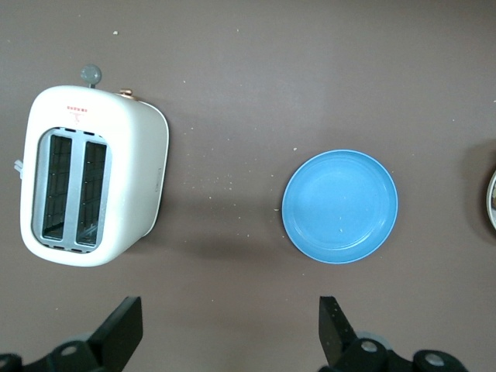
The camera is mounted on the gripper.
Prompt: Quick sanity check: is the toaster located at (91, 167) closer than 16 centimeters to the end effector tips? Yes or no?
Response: No

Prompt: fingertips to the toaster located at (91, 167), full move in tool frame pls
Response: Left by 19.1 centimeters, up by 7.1 centimeters, forward by 22.2 centimeters

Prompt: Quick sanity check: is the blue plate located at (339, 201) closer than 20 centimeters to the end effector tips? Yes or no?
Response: No

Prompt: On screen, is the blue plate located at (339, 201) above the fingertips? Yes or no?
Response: Yes

